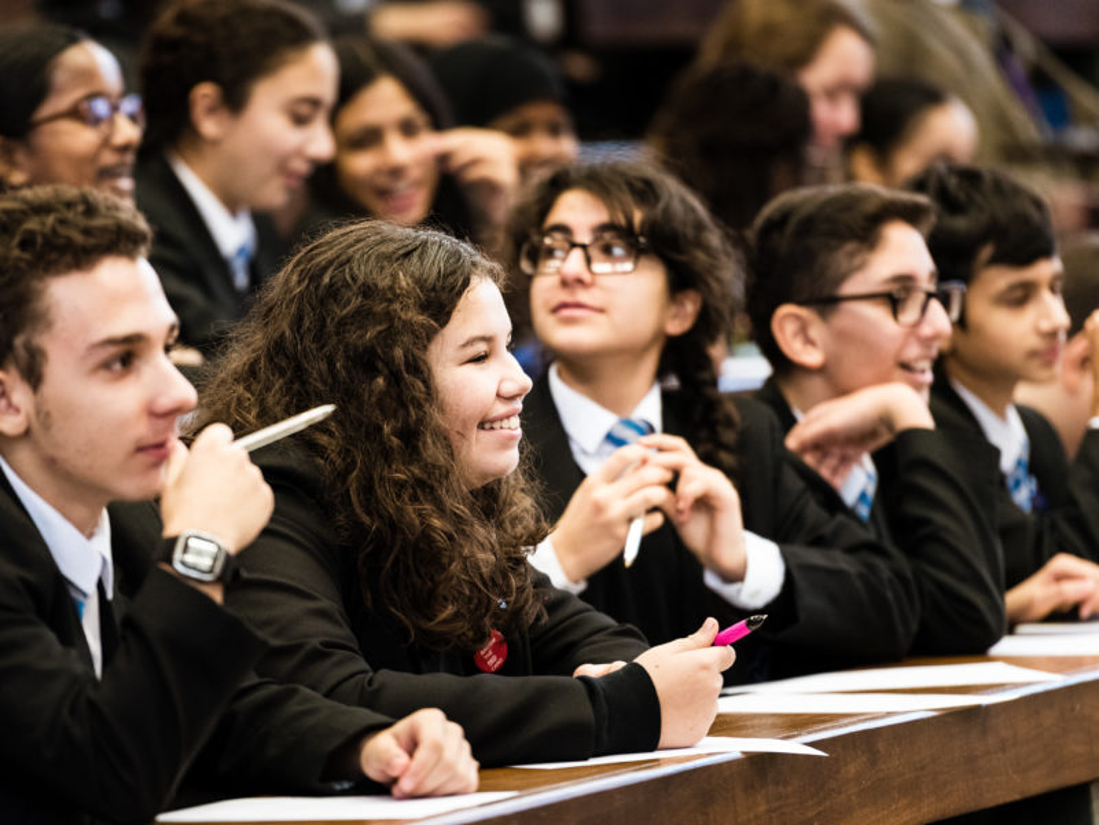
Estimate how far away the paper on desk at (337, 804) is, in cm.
331.8
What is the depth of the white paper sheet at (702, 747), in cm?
376.6
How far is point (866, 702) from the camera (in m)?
4.44
